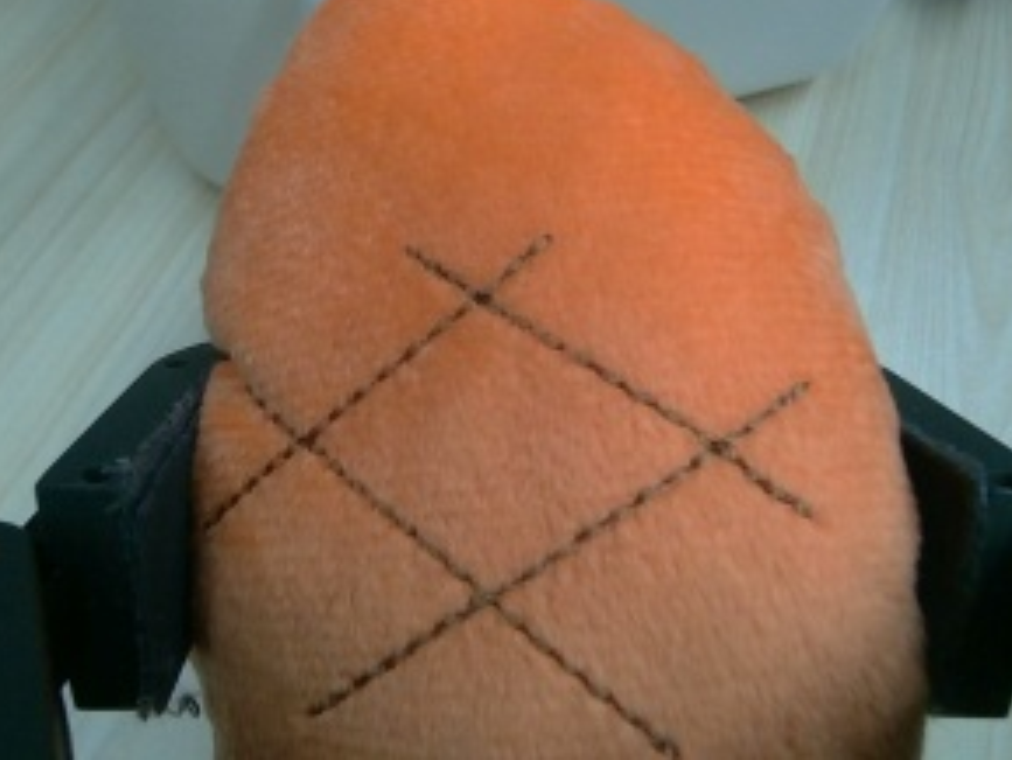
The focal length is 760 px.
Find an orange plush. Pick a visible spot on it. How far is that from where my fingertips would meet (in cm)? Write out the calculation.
Where the fingertips would meet: pixel (506, 390), depth ≈ 11.4 cm
Orange plush: pixel (523, 429), depth ≈ 6.3 cm
Ahead = object depth - fingertip depth = 6.3 - 11.4 = -5.1 cm
Right of the fingertips ≈ -0.3 cm
Down from the fingertips ≈ 0.0 cm
Distance = √(ahead² + right² + down²) = √((-5.1)² + (-0.3)² + 0.0²) = 5.1 cm
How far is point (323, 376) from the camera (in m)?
0.069
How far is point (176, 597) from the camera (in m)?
0.073
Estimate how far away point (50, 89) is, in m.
0.271
